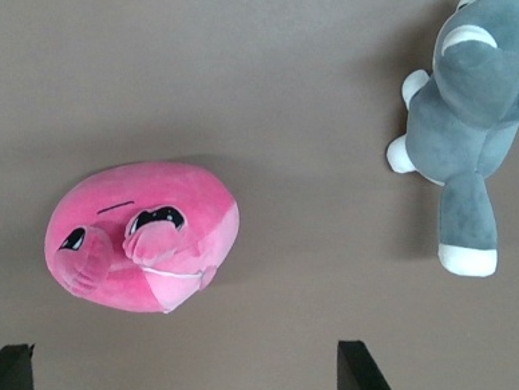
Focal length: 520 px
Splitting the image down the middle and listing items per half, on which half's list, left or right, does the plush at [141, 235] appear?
left
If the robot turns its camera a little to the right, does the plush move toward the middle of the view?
no
